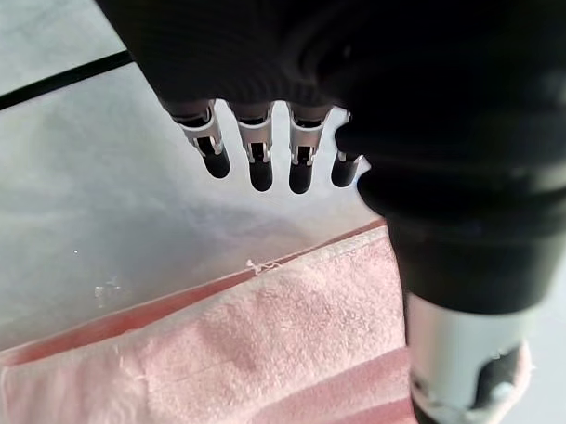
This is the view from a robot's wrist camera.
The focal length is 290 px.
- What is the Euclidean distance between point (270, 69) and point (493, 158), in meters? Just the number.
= 0.05
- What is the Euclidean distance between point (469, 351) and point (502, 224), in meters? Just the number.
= 0.03
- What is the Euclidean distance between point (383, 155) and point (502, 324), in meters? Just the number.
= 0.04
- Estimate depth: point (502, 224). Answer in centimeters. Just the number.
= 5
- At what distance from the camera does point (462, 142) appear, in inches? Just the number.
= 2
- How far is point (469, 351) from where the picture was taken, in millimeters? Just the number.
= 65
